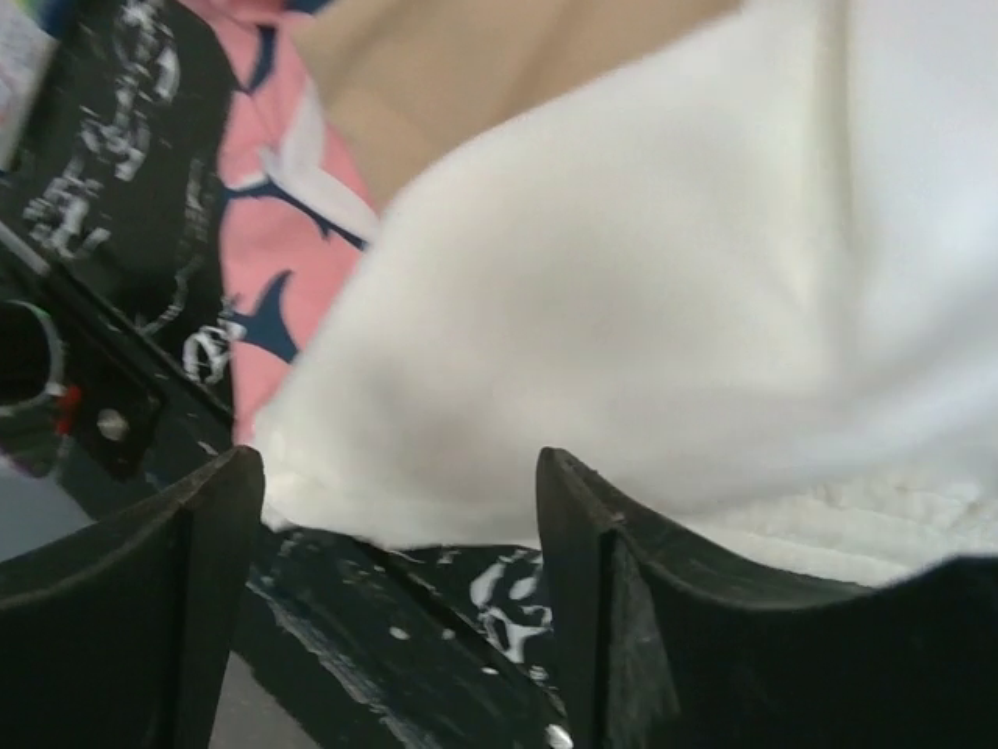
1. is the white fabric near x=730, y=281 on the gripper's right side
Yes
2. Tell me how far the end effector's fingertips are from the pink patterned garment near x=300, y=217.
About 207 millimeters
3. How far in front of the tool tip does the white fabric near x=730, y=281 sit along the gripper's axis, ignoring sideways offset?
About 59 millimeters
